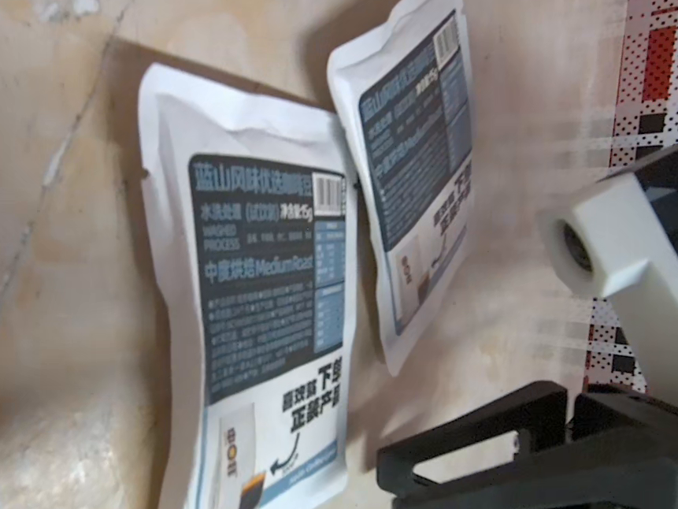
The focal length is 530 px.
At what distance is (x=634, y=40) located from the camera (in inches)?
26.76

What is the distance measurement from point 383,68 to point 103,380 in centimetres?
13.3

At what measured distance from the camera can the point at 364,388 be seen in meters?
0.22

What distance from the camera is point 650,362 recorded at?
21.0 cm

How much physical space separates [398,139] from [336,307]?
0.06 metres

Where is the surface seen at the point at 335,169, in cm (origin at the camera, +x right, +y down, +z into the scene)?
(-0.3, -2.5, 18.0)

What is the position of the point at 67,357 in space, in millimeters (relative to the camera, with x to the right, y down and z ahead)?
(-58, 20, 103)

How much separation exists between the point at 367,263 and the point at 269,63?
8.4cm

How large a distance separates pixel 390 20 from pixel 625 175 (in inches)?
3.51

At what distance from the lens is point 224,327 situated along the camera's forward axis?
0.13 meters

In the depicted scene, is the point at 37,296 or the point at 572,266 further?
the point at 572,266

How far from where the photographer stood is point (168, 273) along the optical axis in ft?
0.39

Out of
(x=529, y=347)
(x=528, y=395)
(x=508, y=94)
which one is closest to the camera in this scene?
(x=528, y=395)

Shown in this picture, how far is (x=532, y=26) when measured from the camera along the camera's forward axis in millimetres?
369

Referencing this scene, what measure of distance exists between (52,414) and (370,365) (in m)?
0.14

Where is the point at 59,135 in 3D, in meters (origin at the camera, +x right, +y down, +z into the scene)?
(-0.056, -0.023, 0.102)

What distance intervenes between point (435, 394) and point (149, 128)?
0.703ft

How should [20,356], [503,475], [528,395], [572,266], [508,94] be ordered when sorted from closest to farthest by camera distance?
[20,356] → [503,475] → [572,266] → [528,395] → [508,94]

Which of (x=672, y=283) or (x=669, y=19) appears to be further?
(x=669, y=19)

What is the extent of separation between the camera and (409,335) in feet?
0.78

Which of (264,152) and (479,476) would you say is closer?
(264,152)

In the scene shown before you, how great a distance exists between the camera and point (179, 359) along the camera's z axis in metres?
0.12

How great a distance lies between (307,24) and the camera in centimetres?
17.3
